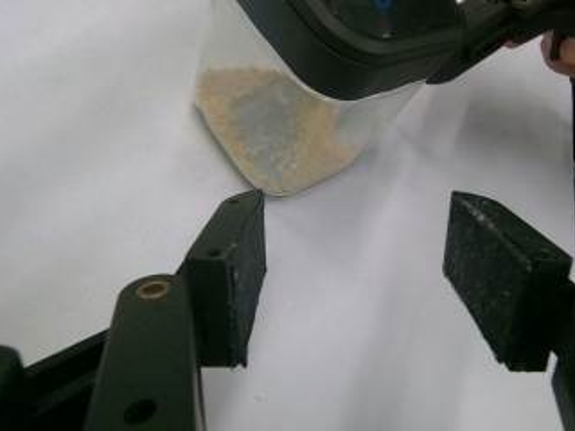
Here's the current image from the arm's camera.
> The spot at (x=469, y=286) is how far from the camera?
I'd estimate 0.089 m.
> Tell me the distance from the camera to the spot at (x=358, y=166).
Its depth is about 0.208 m.
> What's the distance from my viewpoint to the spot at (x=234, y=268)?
Roughly 0.076 m from the viewpoint.
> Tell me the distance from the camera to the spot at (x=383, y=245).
The camera is 0.190 m from the spot at (x=383, y=245).
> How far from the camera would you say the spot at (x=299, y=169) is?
I'd say 0.163 m.
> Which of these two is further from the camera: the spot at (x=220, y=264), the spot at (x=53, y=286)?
I'd go with the spot at (x=53, y=286).
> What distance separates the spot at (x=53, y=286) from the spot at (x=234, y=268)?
They're about 0.090 m apart.
